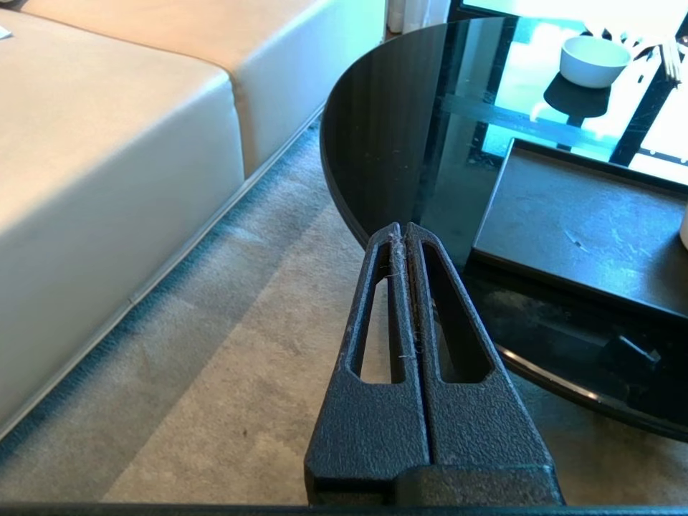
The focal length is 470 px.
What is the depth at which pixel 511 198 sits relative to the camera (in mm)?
577

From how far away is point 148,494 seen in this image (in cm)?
74.4

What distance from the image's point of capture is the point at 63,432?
2.656 ft

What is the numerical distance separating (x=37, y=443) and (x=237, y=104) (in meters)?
0.706

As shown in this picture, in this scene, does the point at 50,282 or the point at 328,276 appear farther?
the point at 328,276

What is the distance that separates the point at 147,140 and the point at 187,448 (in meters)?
0.509

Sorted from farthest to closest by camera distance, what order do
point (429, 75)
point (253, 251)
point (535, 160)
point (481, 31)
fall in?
point (253, 251)
point (481, 31)
point (429, 75)
point (535, 160)

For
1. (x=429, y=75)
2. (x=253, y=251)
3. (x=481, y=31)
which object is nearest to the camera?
(x=429, y=75)

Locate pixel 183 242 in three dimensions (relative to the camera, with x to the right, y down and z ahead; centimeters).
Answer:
(-31.2, -2.9, 92.7)

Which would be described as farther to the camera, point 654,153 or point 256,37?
point 256,37

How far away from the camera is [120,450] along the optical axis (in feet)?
2.599

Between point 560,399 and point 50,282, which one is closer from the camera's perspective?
point 50,282

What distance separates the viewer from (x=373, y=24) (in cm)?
151.4

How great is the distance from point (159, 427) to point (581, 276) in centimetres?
72.0

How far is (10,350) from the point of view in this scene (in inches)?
24.65

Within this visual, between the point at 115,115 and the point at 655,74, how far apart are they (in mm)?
951

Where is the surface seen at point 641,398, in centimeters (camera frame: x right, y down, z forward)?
(26.4, 12.5, 39.8)

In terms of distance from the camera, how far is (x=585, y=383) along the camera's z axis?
40.7cm

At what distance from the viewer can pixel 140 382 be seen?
88.0 centimetres

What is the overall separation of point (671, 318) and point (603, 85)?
0.525 metres

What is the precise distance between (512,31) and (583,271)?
679mm

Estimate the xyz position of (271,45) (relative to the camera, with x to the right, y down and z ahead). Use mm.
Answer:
(-150, -441, 983)

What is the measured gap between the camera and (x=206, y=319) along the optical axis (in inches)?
38.68
